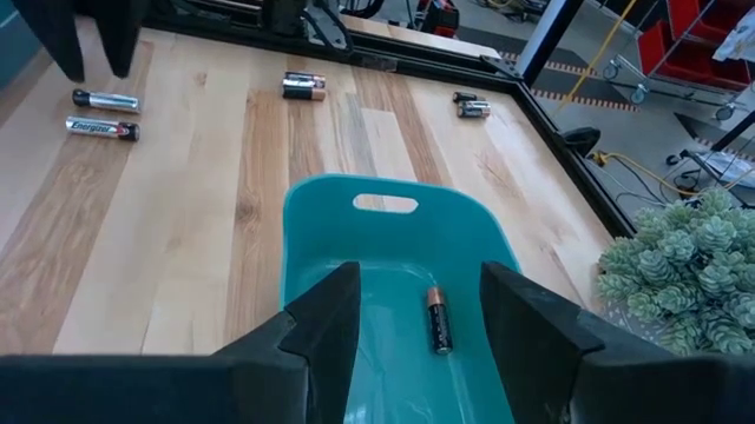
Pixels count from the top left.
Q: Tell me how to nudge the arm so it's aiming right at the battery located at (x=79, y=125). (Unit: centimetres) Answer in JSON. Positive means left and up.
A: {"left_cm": 25.9, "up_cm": 1.5}
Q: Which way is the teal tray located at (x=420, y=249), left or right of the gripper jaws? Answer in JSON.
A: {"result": "right"}
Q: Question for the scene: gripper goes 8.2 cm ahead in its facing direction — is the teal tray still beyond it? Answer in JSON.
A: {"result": true}
